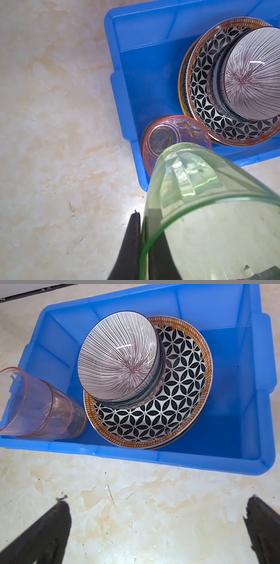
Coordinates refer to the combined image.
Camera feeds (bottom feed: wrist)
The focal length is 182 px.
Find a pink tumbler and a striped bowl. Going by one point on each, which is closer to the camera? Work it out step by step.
Pink tumbler: at (32, 404), depth ≈ 23.1 cm
Striped bowl: at (119, 360), depth ≈ 27.1 cm
Depths: 23.1 < 27.1
Closer to the camera: pink tumbler
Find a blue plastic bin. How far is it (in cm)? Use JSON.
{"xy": [257, 377], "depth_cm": 18.7}
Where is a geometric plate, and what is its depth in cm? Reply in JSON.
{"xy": [176, 390], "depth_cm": 27.9}
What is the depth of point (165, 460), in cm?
18.5
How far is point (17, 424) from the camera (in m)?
0.22
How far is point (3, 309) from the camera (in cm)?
58.1
